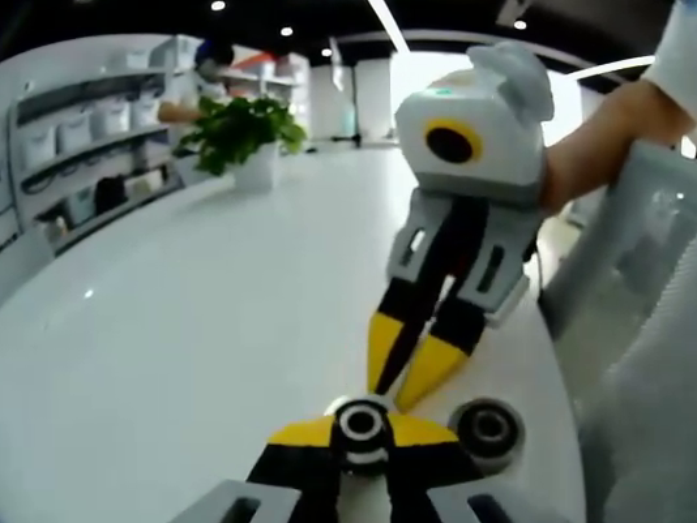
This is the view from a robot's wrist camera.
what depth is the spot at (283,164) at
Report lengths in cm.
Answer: 126.5 cm
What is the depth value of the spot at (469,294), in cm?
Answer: 12.5 cm
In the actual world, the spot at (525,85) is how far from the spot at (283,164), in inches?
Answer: 51.1 in
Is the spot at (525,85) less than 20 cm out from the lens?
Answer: yes
